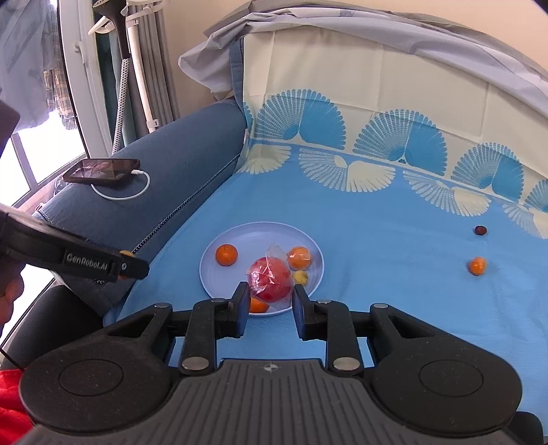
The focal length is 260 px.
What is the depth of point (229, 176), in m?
0.690
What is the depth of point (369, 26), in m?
0.466
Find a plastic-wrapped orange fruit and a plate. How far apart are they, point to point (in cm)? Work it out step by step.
Plastic-wrapped orange fruit: pixel (299, 257), depth ≈ 40.3 cm
Plate: pixel (252, 240), depth ≈ 47.3 cm
Gap across the image ≈ 8.4 cm
Depth gap = 47.3 - 40.3 = 7.0 cm
Distance = √(gap across the image² + depth gap²) = √(8.4² + 7.0²) = 10.9 cm
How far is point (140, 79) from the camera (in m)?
0.708
